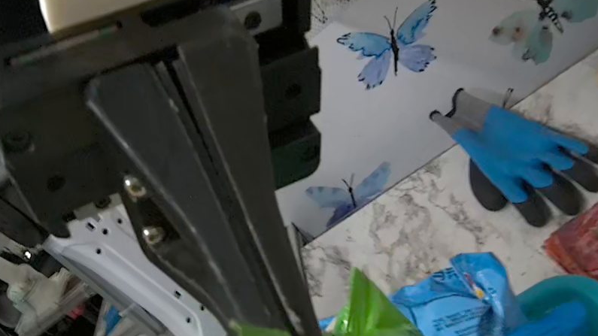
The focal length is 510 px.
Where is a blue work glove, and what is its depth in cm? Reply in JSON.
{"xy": [529, 157], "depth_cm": 57.6}
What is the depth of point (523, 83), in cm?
73.8
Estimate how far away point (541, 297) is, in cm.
38.1
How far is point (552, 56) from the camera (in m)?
0.72
